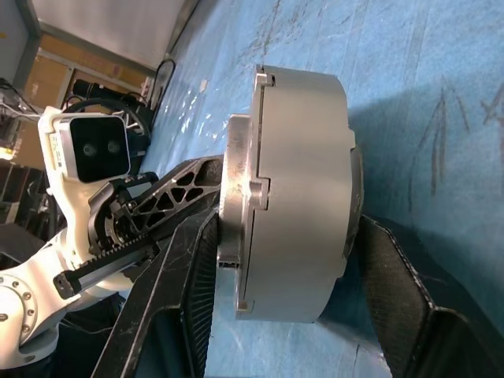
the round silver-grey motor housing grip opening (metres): 0.04
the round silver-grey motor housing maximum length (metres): 0.09
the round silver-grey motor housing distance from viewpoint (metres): 0.08
